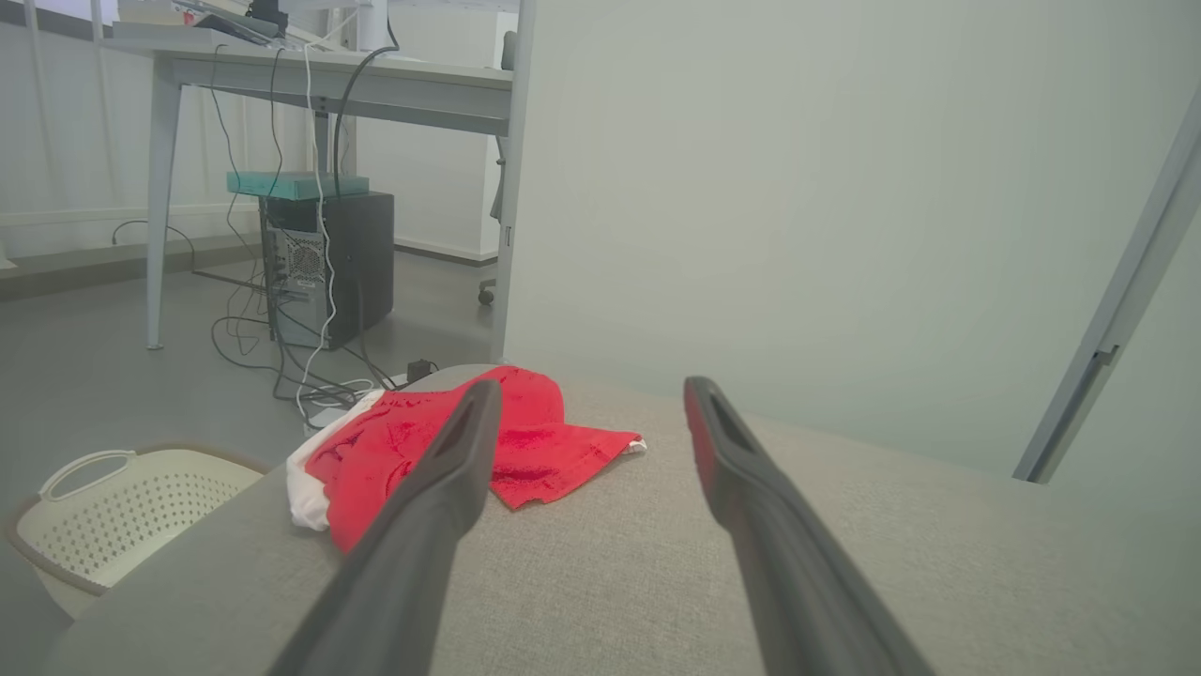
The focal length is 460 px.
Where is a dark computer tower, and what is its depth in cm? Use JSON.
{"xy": [357, 214], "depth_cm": 141.0}
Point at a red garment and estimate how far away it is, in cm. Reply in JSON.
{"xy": [552, 453], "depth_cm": 36.3}
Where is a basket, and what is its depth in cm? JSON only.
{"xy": [89, 531], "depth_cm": 58.8}
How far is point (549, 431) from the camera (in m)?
0.393
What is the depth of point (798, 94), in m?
0.675
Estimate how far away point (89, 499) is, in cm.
58.9
